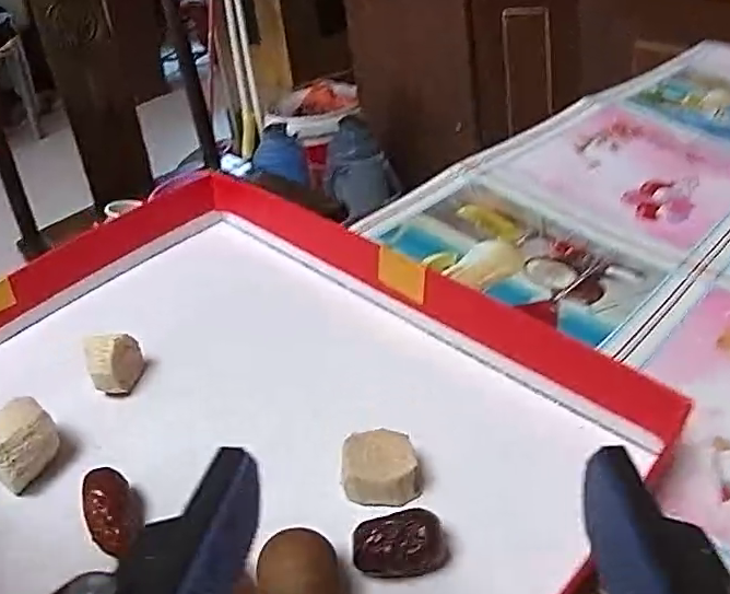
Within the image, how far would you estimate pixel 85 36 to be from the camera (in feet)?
3.263

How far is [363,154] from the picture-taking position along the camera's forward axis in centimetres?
167.3

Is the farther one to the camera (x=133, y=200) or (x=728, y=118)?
(x=133, y=200)

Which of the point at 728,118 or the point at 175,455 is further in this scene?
the point at 728,118

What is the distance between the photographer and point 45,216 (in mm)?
2406

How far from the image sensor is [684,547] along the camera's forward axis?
78 mm

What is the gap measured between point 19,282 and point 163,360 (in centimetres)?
8.8

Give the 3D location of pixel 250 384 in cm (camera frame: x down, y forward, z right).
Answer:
(3.3, 24.8, -4.3)

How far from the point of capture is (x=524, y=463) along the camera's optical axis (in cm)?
20.7

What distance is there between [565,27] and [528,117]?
236 mm

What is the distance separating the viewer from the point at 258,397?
0.798 feet

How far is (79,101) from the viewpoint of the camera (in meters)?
1.014

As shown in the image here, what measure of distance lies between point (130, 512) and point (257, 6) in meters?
2.088

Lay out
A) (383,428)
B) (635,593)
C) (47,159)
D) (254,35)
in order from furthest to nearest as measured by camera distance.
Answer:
1. (47,159)
2. (254,35)
3. (383,428)
4. (635,593)

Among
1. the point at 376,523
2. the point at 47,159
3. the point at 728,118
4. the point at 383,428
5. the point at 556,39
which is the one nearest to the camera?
the point at 376,523

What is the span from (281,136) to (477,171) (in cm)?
139.5

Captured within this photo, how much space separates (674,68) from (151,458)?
1.684ft

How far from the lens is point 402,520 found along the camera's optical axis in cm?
17.8

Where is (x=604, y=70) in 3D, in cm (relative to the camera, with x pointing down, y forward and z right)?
(-50.4, 136.6, 52.6)

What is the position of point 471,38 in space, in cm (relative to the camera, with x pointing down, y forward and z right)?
(-57.3, 140.5, 23.0)

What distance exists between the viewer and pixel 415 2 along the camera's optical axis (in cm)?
146.1

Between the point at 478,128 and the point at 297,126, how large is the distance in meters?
0.532
